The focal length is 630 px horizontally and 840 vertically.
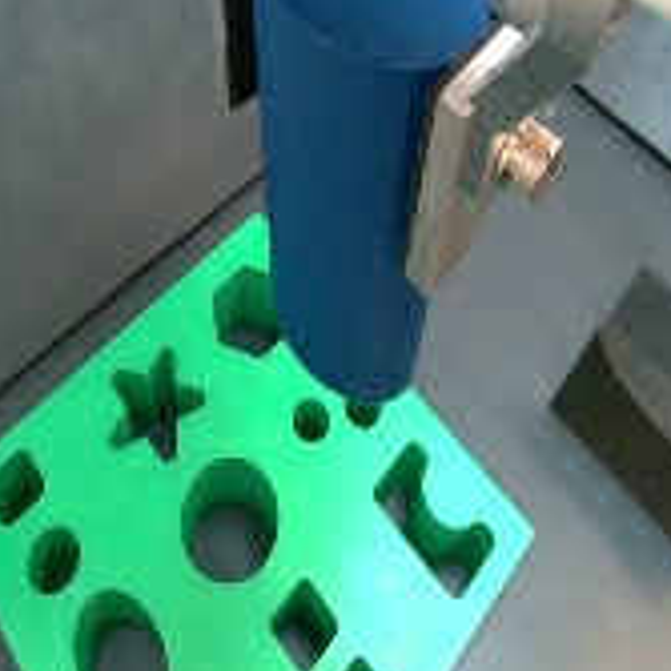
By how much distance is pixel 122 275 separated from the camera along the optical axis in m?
0.454

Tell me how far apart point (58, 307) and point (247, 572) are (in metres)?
0.189

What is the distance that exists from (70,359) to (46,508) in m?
0.113

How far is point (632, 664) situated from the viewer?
0.394 metres

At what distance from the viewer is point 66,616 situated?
317mm

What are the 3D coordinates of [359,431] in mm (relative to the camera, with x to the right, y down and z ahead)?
(14, 42, 379)

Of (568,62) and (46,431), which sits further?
(46,431)

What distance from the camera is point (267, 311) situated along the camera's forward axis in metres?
0.441

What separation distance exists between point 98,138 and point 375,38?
35.4 centimetres

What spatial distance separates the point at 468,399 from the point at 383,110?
0.343 meters

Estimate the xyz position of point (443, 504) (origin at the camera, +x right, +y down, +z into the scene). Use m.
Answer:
(0.061, 0.071, 0.367)

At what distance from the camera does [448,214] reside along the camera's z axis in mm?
137

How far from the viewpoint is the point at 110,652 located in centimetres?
35.7

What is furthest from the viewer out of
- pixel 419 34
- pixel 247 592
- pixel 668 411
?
pixel 668 411

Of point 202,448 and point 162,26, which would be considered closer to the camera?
point 202,448

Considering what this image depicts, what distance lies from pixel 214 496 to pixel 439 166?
11.55 inches

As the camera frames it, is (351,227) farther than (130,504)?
No

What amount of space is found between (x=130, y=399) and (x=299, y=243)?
26.5 cm

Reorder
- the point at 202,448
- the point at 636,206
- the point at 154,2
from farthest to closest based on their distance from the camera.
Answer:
the point at 636,206 > the point at 154,2 > the point at 202,448

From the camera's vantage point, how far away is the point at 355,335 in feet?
0.594

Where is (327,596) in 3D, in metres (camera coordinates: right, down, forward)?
(-0.005, 0.103, 0.338)

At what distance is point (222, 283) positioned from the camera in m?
0.407

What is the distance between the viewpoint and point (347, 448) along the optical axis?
14.74 inches
